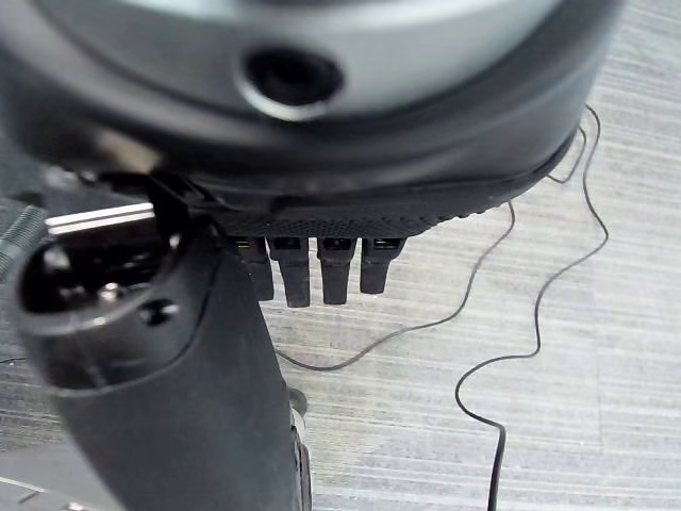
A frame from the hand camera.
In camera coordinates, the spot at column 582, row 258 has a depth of 70 centimetres.
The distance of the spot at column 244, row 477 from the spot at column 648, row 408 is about 88 centimetres.
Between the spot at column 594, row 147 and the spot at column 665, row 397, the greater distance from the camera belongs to the spot at column 594, row 147.
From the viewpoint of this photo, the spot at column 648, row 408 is 63 centimetres away.
